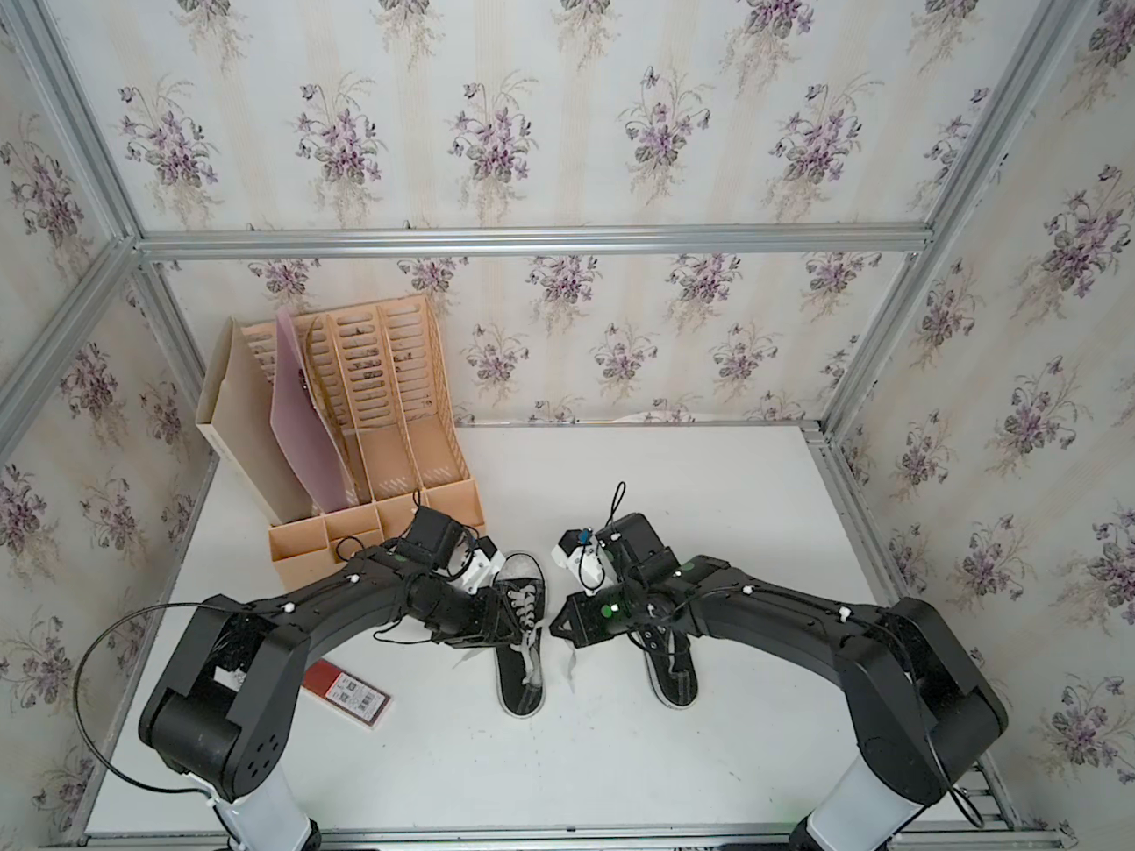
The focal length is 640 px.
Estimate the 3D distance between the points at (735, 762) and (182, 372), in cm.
107.0
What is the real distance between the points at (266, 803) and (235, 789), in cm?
11.6
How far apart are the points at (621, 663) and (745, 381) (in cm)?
61.5
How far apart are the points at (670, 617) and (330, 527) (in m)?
0.550
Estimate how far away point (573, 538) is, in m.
0.843
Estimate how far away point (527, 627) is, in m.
0.902
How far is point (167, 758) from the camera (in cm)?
48.1
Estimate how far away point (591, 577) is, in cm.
82.5
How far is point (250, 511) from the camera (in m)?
0.943
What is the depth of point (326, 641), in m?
0.551
